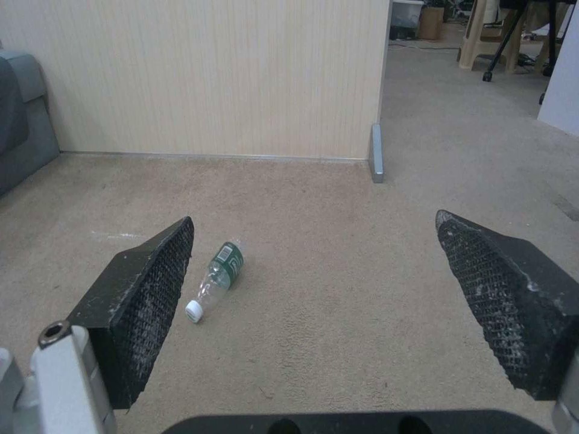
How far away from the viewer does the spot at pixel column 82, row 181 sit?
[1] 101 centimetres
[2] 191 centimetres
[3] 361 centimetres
[1] 101 centimetres
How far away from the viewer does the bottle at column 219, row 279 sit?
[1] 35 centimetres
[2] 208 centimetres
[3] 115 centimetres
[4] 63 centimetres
[4] 63 centimetres
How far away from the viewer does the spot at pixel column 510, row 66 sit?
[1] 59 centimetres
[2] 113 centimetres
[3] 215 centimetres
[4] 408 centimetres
[3] 215 centimetres
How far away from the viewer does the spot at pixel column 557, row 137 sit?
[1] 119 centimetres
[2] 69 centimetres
[1] 119 centimetres
